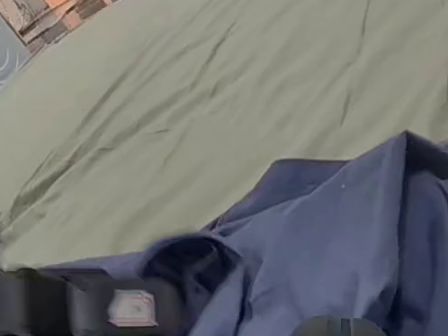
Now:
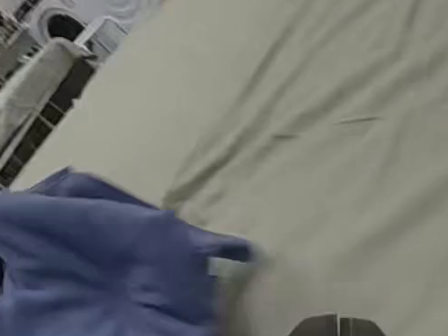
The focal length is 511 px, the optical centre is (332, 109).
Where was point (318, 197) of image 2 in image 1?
[122, 185]
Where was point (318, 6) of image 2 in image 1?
[150, 54]
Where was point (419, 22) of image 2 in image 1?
[216, 59]
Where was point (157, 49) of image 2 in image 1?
[22, 98]
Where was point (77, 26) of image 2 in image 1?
out of view
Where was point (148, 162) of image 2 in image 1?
[5, 183]
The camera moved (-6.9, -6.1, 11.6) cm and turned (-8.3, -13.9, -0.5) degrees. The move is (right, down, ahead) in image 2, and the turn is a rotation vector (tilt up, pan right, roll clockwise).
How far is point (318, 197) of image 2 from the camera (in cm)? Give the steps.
In image 1: (122, 185)
Lens distortion: too large to triangulate
Depth by eye ≈ 35.9 cm
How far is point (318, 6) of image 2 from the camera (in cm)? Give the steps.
In image 1: (150, 54)
Lens distortion: too large to triangulate
Depth by eye ≈ 61.1 cm
